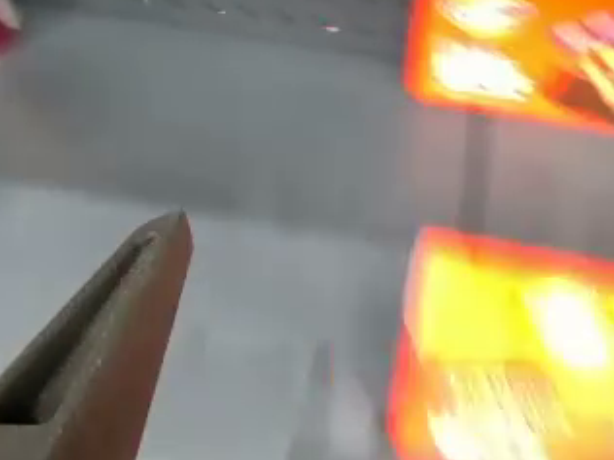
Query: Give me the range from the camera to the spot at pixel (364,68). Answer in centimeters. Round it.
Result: 44 centimeters.
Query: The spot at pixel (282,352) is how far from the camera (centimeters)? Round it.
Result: 32 centimeters.
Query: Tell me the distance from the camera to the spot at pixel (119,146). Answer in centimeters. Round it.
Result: 40 centimeters.
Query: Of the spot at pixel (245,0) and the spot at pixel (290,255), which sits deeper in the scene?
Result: The spot at pixel (245,0).
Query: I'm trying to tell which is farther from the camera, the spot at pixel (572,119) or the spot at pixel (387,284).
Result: The spot at pixel (572,119).
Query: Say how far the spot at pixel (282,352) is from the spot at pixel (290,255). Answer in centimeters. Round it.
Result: 6 centimeters.
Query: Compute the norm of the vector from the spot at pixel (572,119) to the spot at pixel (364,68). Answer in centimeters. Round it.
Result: 15 centimeters.
